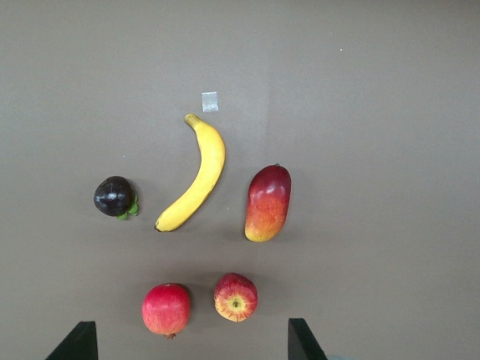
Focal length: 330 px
How far in front of the tool tip does the dark purple fruit sit along the tool axis, ignoring sideways offset, in m?
0.324
Along the line the hand is pointing, how far ahead of the fingertips does the apple at pixel x=235, y=292 lie, in m?
0.317
What is the two-direction offset between the gripper axis and the dark purple fruit, in m?
left by 0.140; up by 0.043
how much further forward from the fingertips to the banana
Give it in m.
0.338
Which horizontal and vertical shift centers the end effector on the banana, in m?
left by 0.032; up by 0.033
